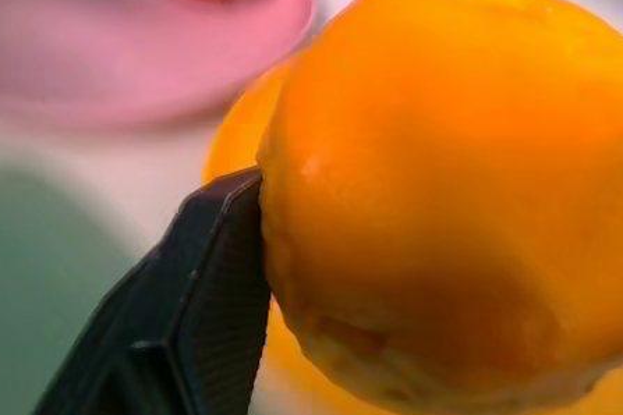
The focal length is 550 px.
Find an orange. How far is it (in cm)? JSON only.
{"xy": [478, 194], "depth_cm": 6.4}
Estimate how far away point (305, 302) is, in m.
0.071
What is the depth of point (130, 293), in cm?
6.2
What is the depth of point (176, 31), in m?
0.269
